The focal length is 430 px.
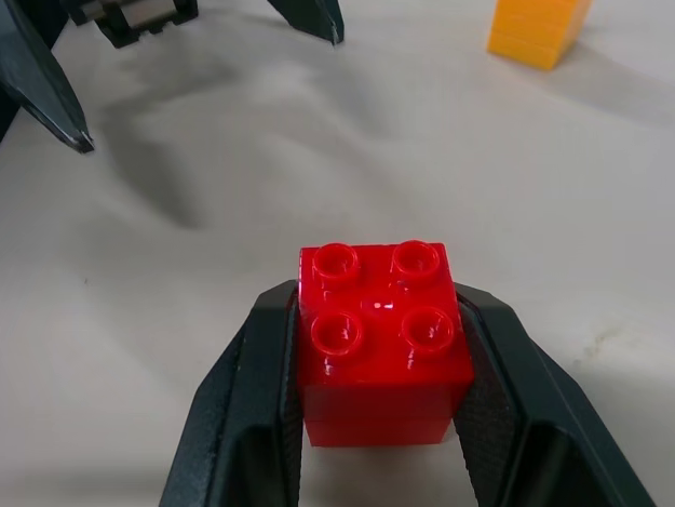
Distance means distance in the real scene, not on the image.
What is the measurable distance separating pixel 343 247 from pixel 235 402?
36 millimetres

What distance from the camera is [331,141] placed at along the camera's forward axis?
159 millimetres

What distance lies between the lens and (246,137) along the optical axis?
16.2cm

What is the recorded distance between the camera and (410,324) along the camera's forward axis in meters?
0.073

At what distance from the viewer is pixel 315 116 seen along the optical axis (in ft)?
0.549

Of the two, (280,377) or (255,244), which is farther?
(255,244)

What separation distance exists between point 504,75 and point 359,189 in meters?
0.089

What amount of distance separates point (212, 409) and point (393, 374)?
29mm

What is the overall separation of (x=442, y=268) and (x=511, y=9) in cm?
13.7

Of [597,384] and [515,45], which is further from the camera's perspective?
[515,45]

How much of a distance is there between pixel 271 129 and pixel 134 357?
0.315ft

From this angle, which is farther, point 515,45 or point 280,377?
point 515,45

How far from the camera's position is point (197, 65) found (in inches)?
7.47

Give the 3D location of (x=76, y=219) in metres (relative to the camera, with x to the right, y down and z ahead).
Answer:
(-0.089, -0.011, 0.144)

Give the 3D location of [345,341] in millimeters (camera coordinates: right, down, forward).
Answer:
(1, 15, 74)

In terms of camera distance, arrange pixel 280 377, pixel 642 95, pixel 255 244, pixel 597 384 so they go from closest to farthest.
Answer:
pixel 280 377 → pixel 597 384 → pixel 255 244 → pixel 642 95

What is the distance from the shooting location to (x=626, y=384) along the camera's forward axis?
104 mm

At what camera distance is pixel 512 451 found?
6.1 centimetres

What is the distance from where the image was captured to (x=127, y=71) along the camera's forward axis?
190 mm

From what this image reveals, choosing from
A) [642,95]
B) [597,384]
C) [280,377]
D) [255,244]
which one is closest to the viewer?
[280,377]

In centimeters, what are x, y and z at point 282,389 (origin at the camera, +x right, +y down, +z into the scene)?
(-0.8, 2.0, 6.2)

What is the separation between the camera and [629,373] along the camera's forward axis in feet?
0.346

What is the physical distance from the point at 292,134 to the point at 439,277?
0.332ft
